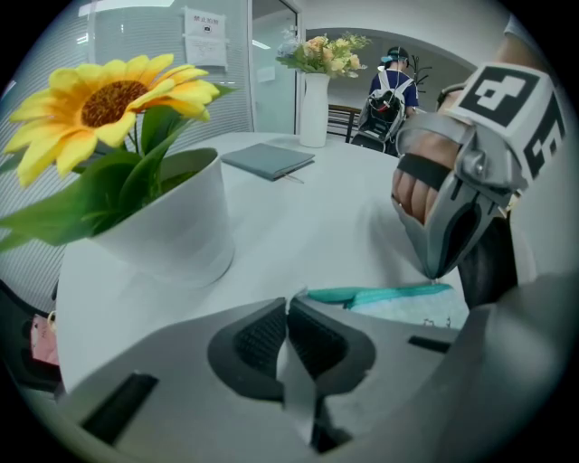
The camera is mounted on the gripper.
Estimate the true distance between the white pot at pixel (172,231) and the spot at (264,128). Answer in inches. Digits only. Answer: 64.4
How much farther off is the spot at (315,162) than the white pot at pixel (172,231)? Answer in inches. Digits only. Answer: 10.2
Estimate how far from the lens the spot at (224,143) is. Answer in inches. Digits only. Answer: 19.7
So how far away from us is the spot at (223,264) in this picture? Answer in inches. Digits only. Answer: 4.5
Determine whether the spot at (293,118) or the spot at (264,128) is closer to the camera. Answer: spot at (264,128)
